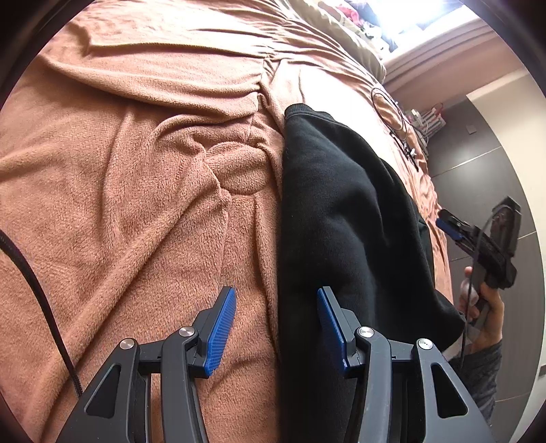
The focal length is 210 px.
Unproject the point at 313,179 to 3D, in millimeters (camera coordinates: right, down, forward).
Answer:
(27, -39, 137)

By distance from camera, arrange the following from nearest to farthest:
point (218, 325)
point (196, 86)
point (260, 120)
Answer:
1. point (218, 325)
2. point (196, 86)
3. point (260, 120)

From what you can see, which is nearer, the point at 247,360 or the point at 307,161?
the point at 247,360

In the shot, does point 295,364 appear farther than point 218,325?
Yes

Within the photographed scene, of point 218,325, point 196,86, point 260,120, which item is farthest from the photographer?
point 260,120

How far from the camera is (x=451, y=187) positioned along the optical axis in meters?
1.155

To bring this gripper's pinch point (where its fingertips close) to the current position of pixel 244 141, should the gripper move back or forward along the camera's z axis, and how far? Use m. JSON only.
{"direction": "forward", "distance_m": 0.024}

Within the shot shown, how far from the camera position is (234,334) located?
0.106m

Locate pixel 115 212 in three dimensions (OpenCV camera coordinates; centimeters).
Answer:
(-8.0, -1.2, 8.4)

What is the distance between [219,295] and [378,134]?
1.599 ft

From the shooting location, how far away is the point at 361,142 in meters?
0.171

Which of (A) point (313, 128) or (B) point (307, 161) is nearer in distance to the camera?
(B) point (307, 161)

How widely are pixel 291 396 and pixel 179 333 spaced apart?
82 millimetres

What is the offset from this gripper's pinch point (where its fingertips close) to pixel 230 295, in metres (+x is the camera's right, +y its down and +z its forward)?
(-0.022, -0.003, -0.024)

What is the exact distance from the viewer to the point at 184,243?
10.8 centimetres

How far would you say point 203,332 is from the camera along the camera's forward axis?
0.247 feet

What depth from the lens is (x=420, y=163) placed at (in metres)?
0.616

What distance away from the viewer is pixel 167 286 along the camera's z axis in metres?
0.096

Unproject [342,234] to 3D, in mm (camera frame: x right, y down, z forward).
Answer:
(42, -1, 125)

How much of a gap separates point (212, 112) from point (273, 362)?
17.7 cm

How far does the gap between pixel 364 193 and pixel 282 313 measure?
4.06 inches

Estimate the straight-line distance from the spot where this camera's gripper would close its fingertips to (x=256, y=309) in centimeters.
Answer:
1.8

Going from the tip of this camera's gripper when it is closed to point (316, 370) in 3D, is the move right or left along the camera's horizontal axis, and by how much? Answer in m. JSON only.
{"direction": "right", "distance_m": 0.024}

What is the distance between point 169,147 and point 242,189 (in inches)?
2.28

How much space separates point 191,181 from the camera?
0.363 ft

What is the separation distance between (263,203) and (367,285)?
3.51 inches

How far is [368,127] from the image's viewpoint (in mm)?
375
